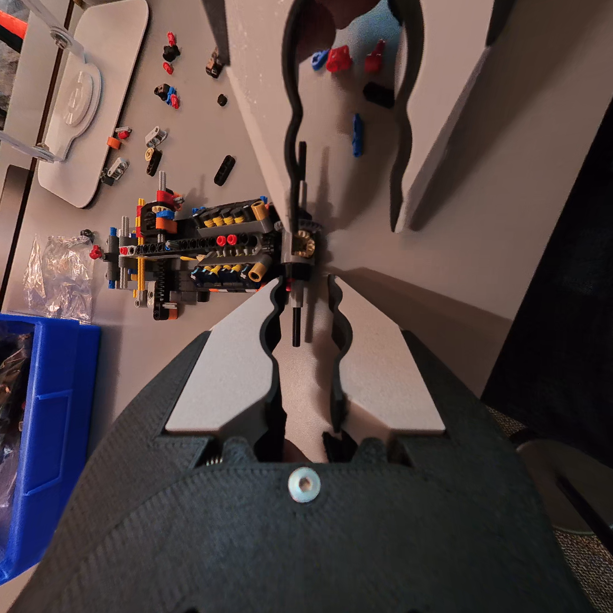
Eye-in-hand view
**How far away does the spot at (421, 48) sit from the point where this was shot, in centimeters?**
I'd estimate 8.0 cm.

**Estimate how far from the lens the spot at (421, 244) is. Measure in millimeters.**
Roughly 134 mm.

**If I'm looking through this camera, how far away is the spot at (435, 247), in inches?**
Around 5.1 in.

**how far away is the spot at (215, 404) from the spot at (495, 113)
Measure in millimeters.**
Just about 174 mm.

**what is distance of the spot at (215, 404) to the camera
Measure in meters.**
0.068 m from the camera.

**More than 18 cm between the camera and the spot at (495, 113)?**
no

